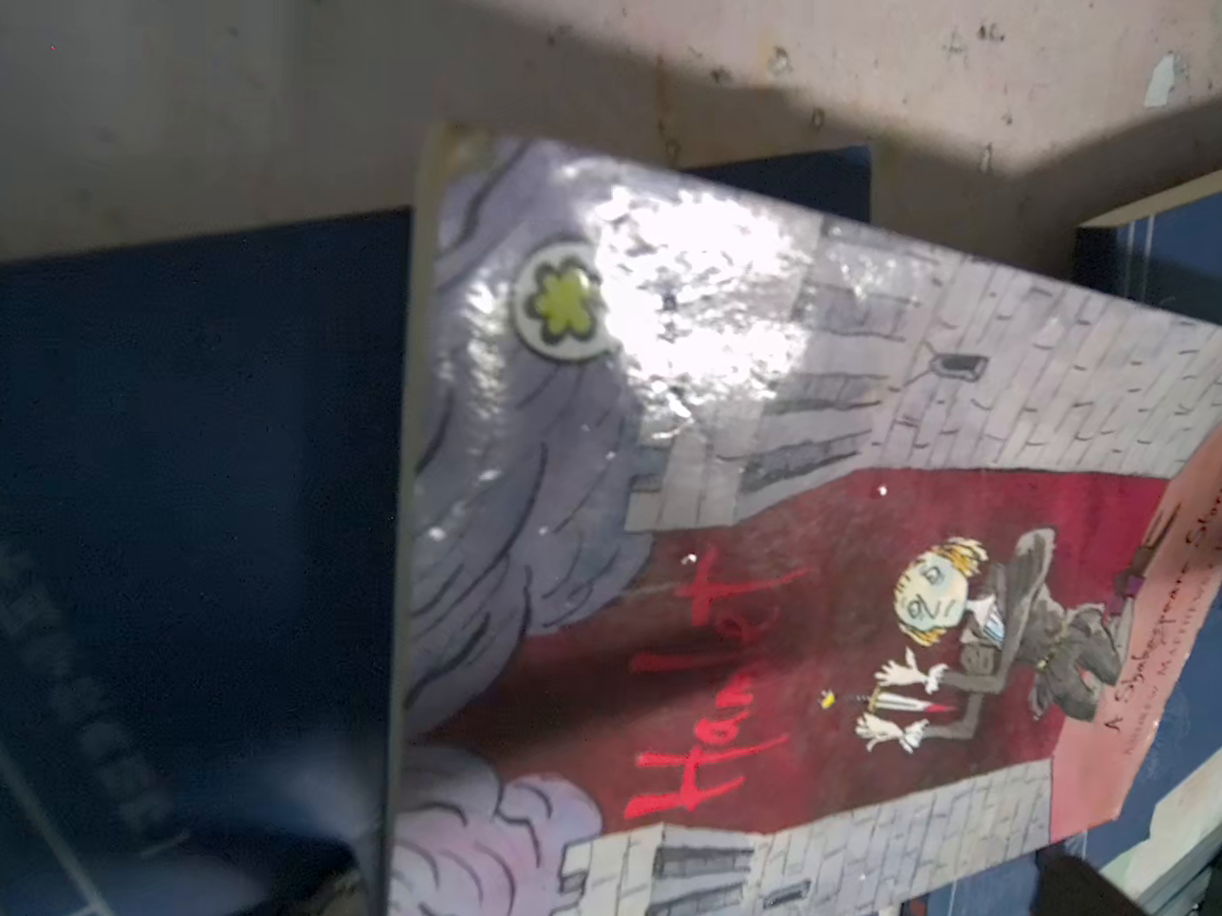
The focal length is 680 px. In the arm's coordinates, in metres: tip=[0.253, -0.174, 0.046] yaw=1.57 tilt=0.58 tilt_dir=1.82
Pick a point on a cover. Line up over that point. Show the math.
Cover: pixel (836, 491)
Spot straight below the gripper: (652, 797)
Error right in the image ≈ 0.030 m
Error up in the image ≈ 0.044 m
Image right, in the arm's axes = (cos(yaw), sin(yaw)) = (cos(1.57), sin(1.57)) = (0.001, 1.000)
Image up, in the arm's axes = (-sin(yaw), cos(yaw)) = (-1.000, 0.001)
Move = error right × image right + error up × image up = 0.030 × (0.001, 1.000) + 0.044 × (-1.000, 0.001) = (-0.044, 0.030) m
Target = tip + move = (0.253, -0.174) + (-0.044, 0.030) = (0.209, -0.144) m
Length of the move = √((-0.044)² + 0.030²) = 0.053 m
Already lined up (within 0.02 m)? 0.053 ≥ 0.02, so no
